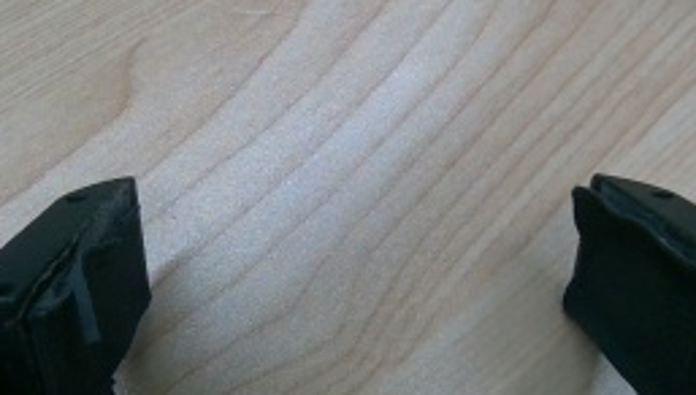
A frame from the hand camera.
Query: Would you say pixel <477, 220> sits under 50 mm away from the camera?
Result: no
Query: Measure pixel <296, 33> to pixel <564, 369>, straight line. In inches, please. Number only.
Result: 3
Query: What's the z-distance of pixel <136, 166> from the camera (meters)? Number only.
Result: 0.11
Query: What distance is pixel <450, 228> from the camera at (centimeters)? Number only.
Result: 11
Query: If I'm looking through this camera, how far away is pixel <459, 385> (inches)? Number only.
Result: 4
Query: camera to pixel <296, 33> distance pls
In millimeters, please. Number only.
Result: 129
